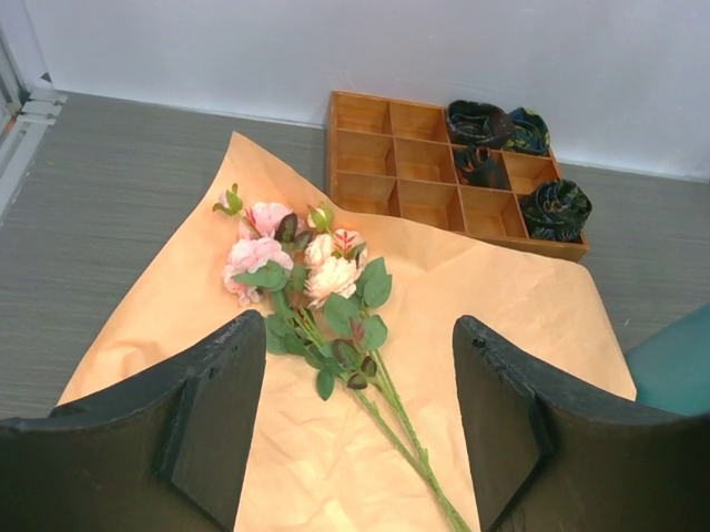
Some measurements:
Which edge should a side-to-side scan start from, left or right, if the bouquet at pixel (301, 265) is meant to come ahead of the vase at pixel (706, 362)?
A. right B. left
B
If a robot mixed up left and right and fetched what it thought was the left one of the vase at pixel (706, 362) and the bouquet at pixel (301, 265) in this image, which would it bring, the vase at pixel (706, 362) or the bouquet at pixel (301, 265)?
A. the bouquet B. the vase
B
